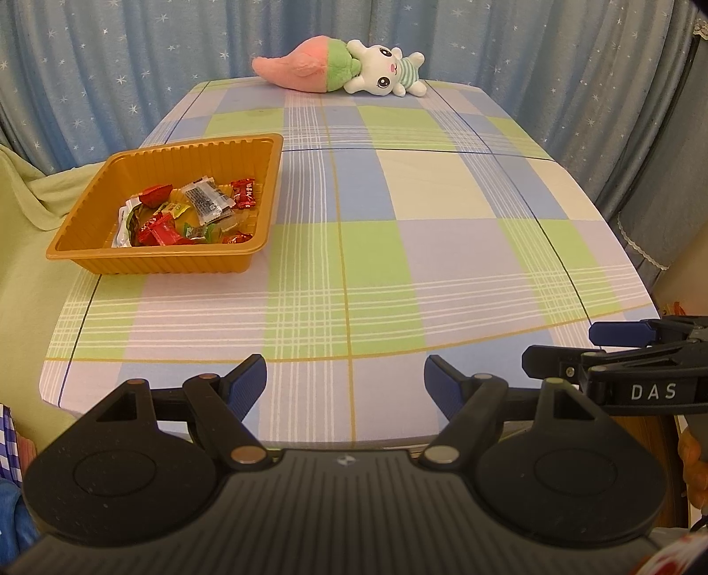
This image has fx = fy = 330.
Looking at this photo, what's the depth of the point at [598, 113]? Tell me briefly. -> About 904 mm.
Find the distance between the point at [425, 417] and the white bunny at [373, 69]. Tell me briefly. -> approx 663 mm
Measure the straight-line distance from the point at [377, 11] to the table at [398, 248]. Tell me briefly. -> Roughly 721 mm in a straight line.
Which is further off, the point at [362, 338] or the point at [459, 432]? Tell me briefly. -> The point at [362, 338] sits farther back.
